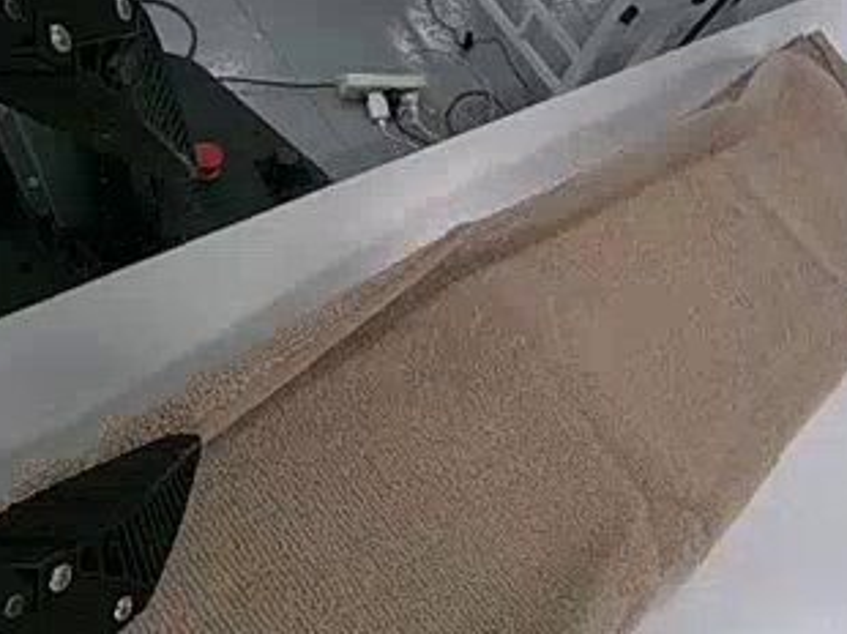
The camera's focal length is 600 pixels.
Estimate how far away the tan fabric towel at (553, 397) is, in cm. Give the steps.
Actual span ≈ 15.7 cm
Edge pixels: (457, 233), (665, 586)
Span in pixels = √((665 - 457)² + (586 - 233)²) = 410 px
Distance = focal length · actual span / span in pixels = 600 · 15.7 / 410 = 23.0 cm
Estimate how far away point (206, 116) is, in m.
0.831
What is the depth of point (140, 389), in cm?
19.7
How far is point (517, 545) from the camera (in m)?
0.207
